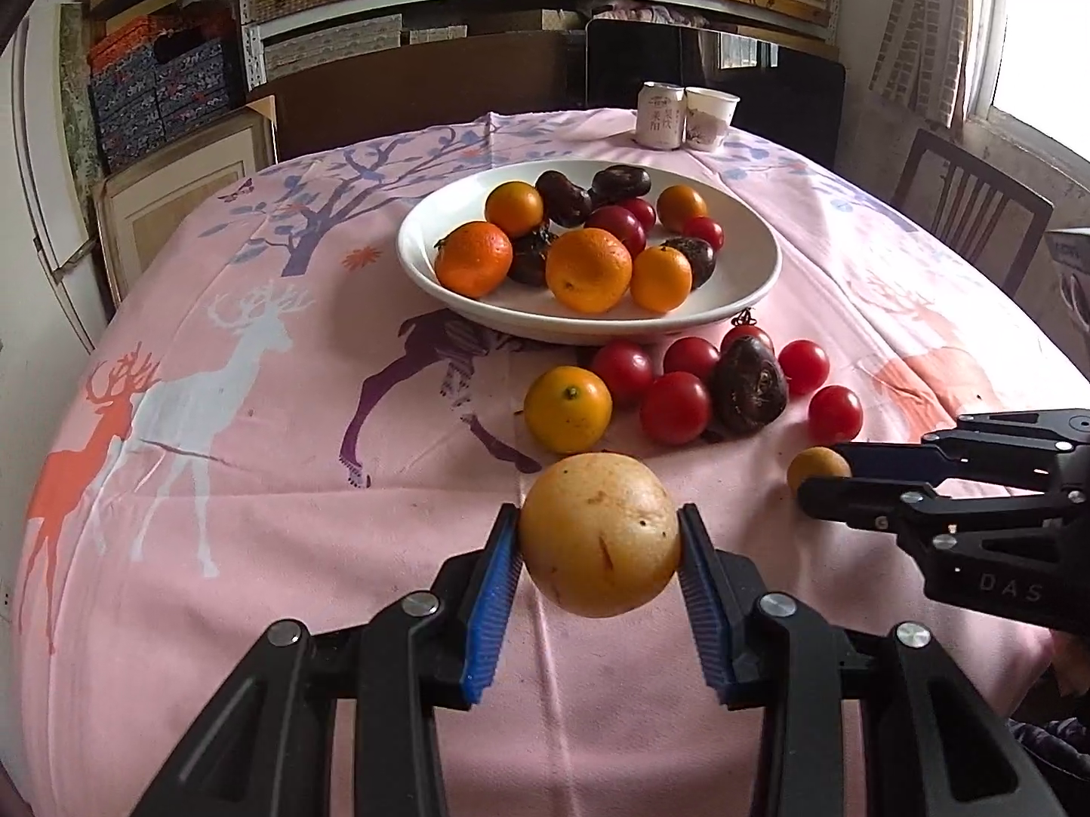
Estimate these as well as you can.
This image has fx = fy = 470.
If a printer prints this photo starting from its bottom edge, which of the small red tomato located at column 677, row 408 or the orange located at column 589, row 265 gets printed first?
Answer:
the small red tomato
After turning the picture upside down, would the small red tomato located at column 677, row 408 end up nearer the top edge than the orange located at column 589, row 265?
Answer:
yes
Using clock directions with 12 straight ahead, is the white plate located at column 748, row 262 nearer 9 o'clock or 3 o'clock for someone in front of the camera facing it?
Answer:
9 o'clock
